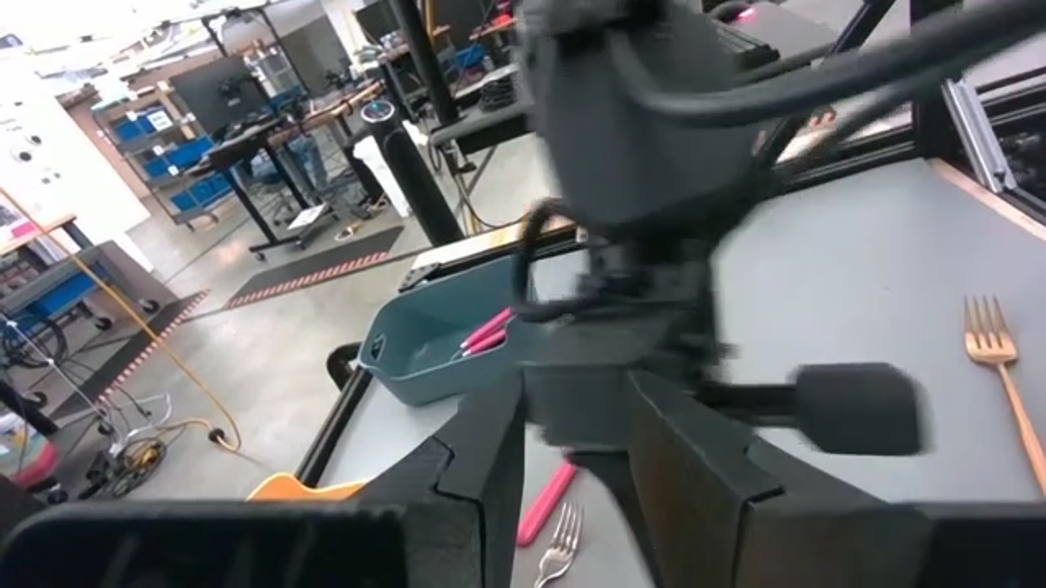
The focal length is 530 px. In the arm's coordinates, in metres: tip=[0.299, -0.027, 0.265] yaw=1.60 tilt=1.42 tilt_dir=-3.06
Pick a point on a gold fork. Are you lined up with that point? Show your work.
Gold fork: pixel (989, 340)
Spot straight below the gripper: below the image
Gap right in the image ≈ 0.259 m
Gap up in the image ≈ 0.233 m
Image right, in the arm's axes = (cos(yaw), sin(yaw)) = (cos(1.60), sin(1.60)) = (-0.029, 1.000)
Image up, in the arm's axes = (-sin(yaw), cos(yaw)) = (-1.000, -0.029)
Move = gap right × image right + gap up × image up = 0.259 × (-0.029, 1.000) + 0.233 × (-1.000, -0.029) = (-0.241, 0.252) m
Target = tip + move = (0.299, -0.027) + (-0.241, 0.252) = (0.058, 0.225) m
Distance to move = √((-0.241)² + 0.252²) = 0.349 m
Lined up (within 0.02 m)? 0.349 ≥ 0.02, so no
